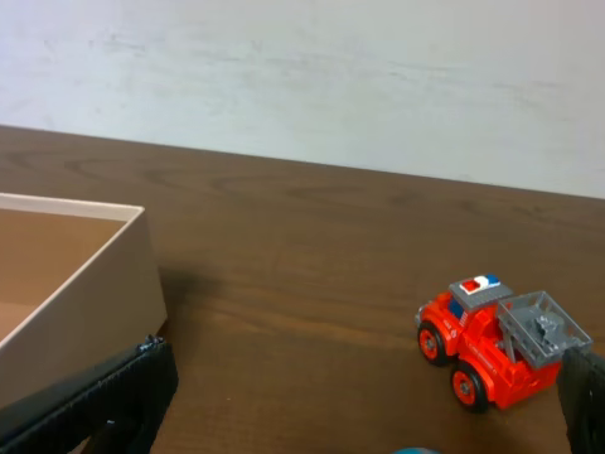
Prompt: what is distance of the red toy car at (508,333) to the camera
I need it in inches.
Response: roughly 9.8 in

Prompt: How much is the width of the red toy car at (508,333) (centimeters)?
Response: roughly 8.5 cm

